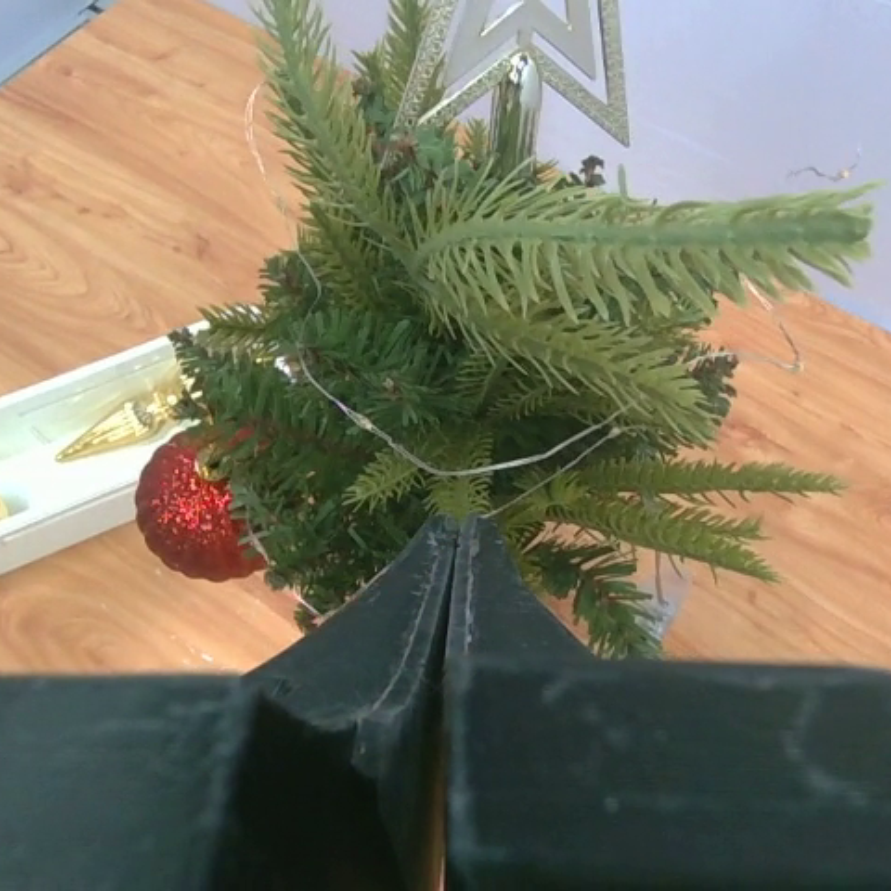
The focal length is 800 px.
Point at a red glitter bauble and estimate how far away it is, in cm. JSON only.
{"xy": [193, 537], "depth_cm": 26.9}
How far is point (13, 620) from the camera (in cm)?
52.1
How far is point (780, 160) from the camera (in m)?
0.575
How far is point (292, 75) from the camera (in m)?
0.154
